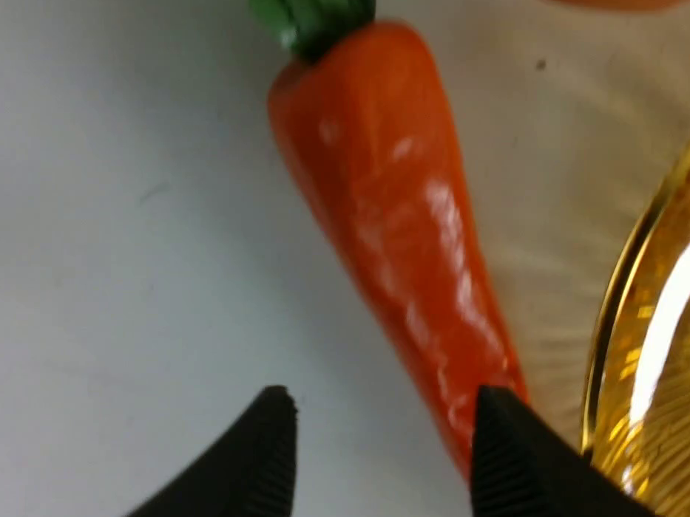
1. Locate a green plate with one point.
The camera can't see the green plate from here.
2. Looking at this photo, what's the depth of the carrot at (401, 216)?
14.2 centimeters from the camera.
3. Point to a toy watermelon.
I can't tell, because I don't see any toy watermelon.
